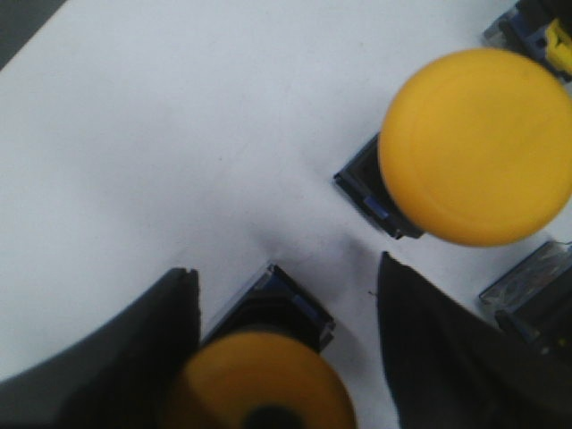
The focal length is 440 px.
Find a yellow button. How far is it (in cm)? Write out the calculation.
Pixel: (475, 136)
Opposite edges: (475, 49), (475, 245)
Apparent span = 245 − 49 = 196 px
Physical span ≈ 3.7 cm
Distance = focal length × physical span ÷ apparent span = 440 × 3.7 ÷ 196 = 8.3 cm
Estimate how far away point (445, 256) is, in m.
0.158
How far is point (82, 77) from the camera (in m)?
0.161
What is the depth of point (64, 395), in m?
0.063
